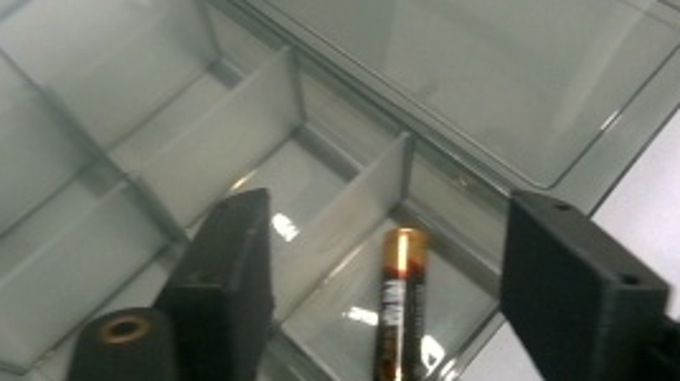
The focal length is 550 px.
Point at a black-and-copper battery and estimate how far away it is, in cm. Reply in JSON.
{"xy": [399, 367], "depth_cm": 16.0}
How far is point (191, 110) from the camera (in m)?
0.215
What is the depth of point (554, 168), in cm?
18.9
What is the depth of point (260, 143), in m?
0.192
